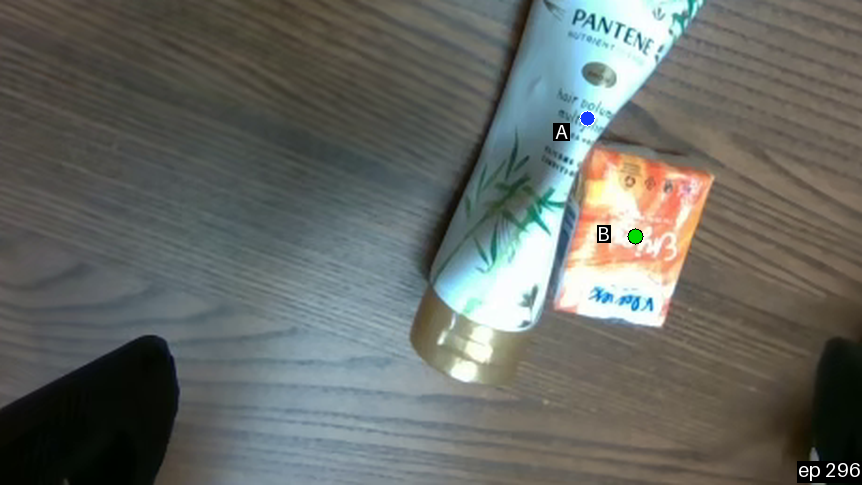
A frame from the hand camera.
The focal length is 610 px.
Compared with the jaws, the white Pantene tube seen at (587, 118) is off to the right.
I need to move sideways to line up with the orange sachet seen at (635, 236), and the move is 6 cm right.
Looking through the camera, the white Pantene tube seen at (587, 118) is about 21 cm away.
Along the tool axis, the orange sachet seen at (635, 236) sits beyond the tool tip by 14 cm.
